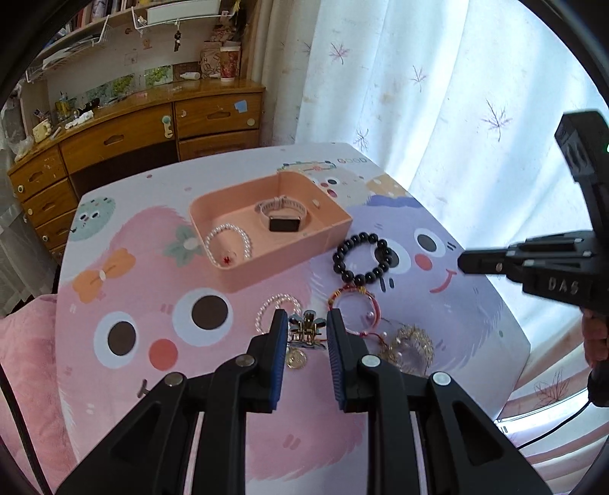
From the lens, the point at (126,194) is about 33 cm away.
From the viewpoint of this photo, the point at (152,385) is 17 cm away.
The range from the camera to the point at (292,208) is 35 cm.
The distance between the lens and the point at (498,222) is 29 cm.
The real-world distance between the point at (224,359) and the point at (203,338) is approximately 3 cm.
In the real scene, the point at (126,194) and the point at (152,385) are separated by 34 cm, point to point.
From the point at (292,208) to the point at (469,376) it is 35 cm.
